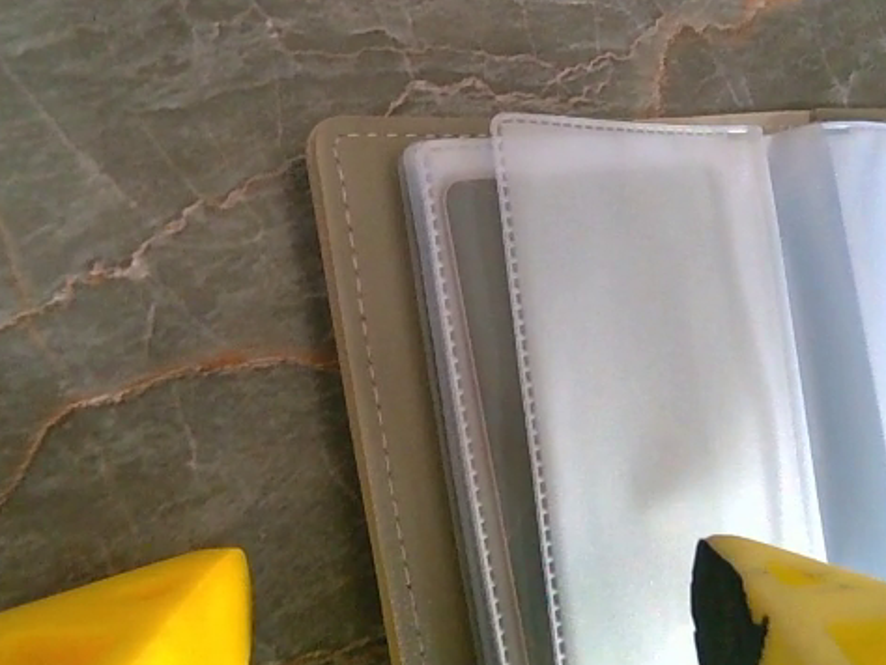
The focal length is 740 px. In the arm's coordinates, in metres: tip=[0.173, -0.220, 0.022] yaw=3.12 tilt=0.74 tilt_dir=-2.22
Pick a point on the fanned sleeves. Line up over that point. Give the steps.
Fanned sleeves: at (649, 417)
Where the gripper would land: (467, 572)
Error right in the picture ≈ 0.031 m
Error up in the picture ≈ 0.020 m
Picture right, in the arm's axes = (cos(yaw), sin(yaw)) = (cos(3.12), sin(3.12)) = (-1.000, 0.022)
Picture up, in the arm's axes = (-sin(yaw), cos(yaw)) = (-0.022, -1.000)
Move = error right × picture right + error up × picture up = 0.031 × (-1.000, 0.022) + 0.020 × (-0.022, -1.000) = (-0.031, -0.019) m
New position = tip + move = (0.173, -0.220) + (-0.031, -0.019) = (0.142, -0.239) m
Length of the move = √((-0.031)² + (-0.019)²) = 0.036 m
Lined up to begin with (within 0.02 m)? 0.036 ≥ 0.02, so no
